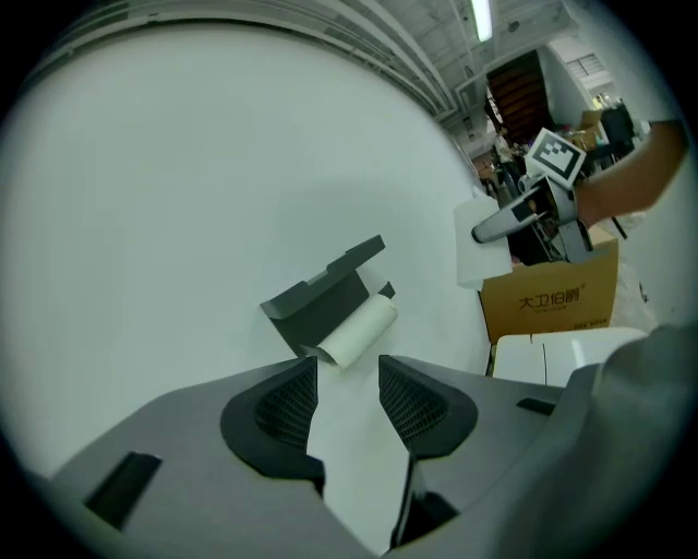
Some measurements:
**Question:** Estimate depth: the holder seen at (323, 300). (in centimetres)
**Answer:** 25.0

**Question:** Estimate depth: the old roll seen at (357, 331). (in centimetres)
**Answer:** 22.4

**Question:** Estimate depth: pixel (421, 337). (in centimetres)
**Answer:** 42.5

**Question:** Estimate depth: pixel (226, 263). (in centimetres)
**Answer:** 18.9

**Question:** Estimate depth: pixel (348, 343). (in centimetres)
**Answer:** 21.4

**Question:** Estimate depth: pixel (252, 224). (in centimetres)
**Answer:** 21.6

